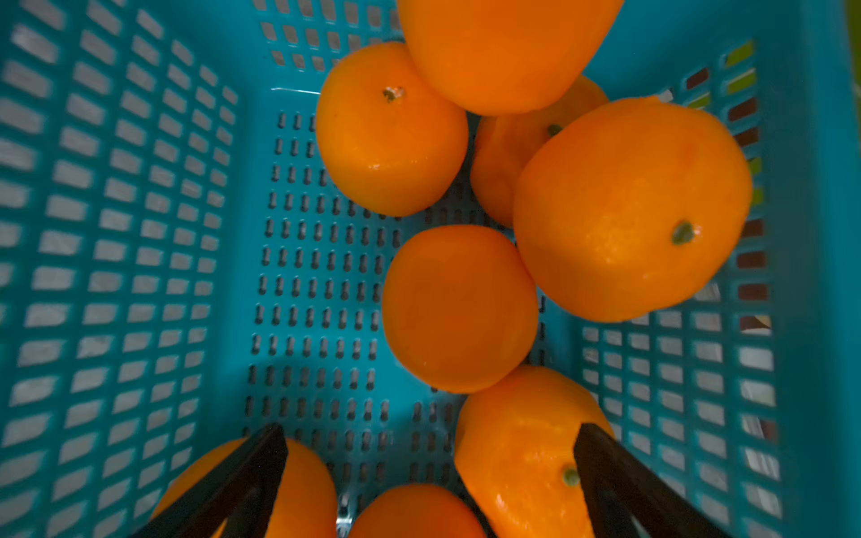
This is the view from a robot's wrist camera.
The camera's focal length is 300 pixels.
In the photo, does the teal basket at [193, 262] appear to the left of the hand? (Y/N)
Y
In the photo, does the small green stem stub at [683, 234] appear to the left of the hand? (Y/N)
N
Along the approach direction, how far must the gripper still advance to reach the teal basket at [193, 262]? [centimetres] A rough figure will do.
6 centimetres
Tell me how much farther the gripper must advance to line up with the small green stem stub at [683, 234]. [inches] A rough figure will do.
1 inch
